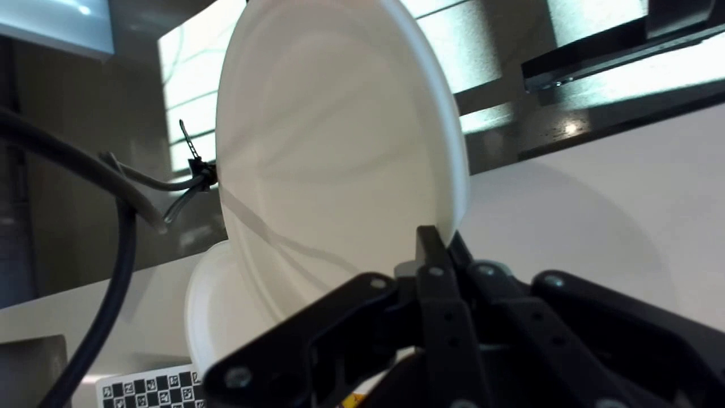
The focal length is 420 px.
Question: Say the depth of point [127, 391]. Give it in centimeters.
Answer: The range from the camera to point [127, 391] is 61.9 cm.

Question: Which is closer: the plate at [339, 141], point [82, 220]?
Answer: Between the plate at [339, 141] and point [82, 220], the one more in the foreground is the plate at [339, 141].

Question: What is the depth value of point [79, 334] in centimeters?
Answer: The distance between the camera and point [79, 334] comes out to 78.3 cm.

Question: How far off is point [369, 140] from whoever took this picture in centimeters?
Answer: The image puts point [369, 140] at a depth of 19.4 cm.

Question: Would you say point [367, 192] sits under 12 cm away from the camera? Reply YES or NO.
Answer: NO

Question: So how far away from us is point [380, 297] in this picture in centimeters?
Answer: The camera is separated from point [380, 297] by 11.5 cm.

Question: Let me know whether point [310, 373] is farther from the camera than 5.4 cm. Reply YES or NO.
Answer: YES

